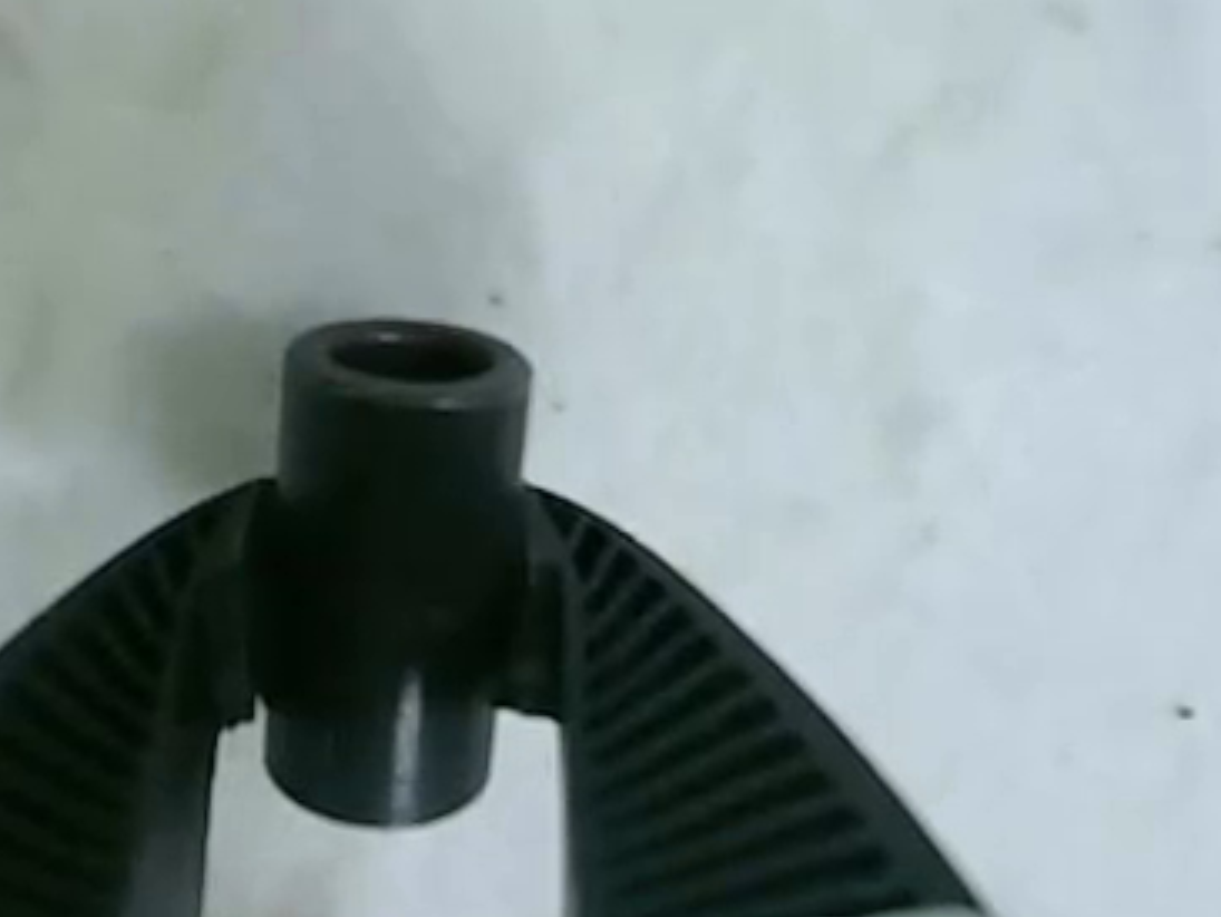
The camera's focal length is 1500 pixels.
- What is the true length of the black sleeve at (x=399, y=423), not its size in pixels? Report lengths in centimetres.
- about 3.9 cm
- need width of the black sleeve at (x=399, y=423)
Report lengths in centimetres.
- about 2.1 cm
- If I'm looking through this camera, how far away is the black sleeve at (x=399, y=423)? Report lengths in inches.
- about 4.2 in
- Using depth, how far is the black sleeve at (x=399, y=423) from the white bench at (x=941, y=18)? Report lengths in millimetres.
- about 54 mm
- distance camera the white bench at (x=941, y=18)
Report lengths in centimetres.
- about 12.0 cm
